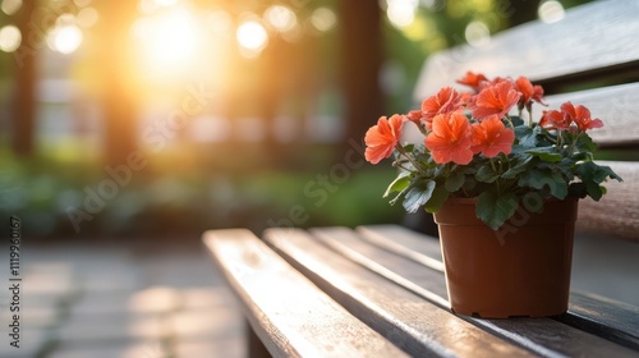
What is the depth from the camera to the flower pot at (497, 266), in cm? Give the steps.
Edge pixels: (433, 215), (577, 215)
Actual size parallel to the image plane ~ 23.6 cm
Apparent size = 577 - 433 = 144 px
Focal length ~ 780 px
Depth = focal length * actual size / apparent size = 780 * 23.6 / 144 = 127.8 cm
